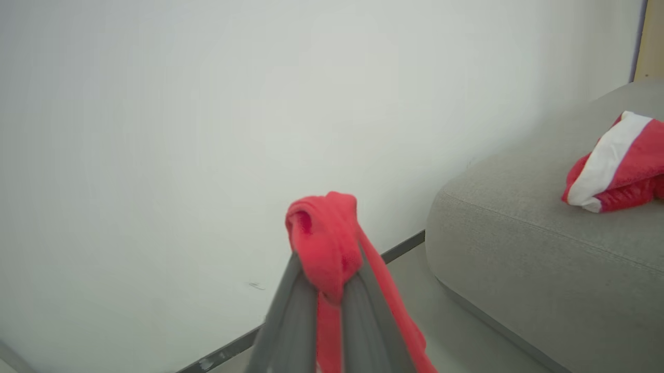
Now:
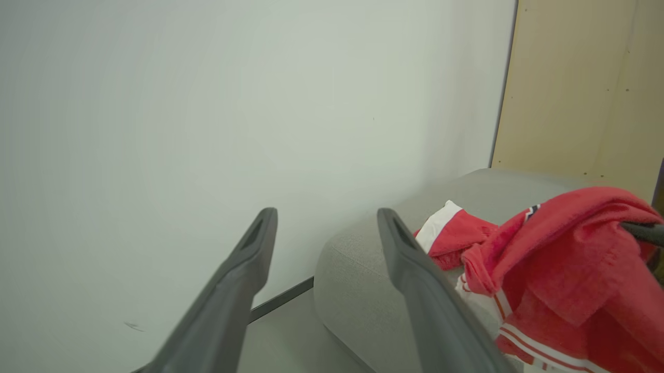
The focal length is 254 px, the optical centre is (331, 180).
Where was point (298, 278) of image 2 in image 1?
[405, 234]
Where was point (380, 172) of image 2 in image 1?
[486, 105]
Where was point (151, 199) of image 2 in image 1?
[251, 164]
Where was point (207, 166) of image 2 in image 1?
[296, 124]
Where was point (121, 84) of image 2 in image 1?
[201, 48]
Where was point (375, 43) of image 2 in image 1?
out of view
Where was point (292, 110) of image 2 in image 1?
[375, 43]
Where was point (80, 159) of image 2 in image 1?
[182, 132]
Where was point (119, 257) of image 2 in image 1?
[233, 222]
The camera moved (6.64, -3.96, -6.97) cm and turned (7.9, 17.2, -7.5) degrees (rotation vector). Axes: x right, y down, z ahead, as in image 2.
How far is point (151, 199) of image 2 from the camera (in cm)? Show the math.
Same point in image 1: (251, 164)
Lens distortion: small
With the camera's turn undone = (251, 164) rotated by (-7.9, -17.2, 7.5) degrees = (157, 182)
Parallax in y = 182 − 199 = -17 px
Pixels from centre = 182 − 180 = 2 px
Depth = (focal length × move down − pixels from centre × move ahead) / parallax = (254 × (-3.96) − 2 × (-6.97)) / (-17) = (-1005.84 − (-13.94)) / (-17) = -991.9 / (-17) = 58.3 cm
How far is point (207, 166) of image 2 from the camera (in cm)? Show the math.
Same point in image 1: (296, 124)
Lens distortion: small
With the camera's turn undone = (296, 124) rotated by (-7.9, -17.2, 7.5) degrees = (220, 147)
Parallax in y = 147 − 166 = -19 px
Pixels from centre = 147 − 180 = -33 px
Depth = (focal length × move down − pixels from centre × move ahead) / parallax = (254 × (-3.96) − (-33) × (-6.97)) / (-19) = (-1005.84 − 230.01) / (-19) = -1235.85 / (-19) = 65.0 cm
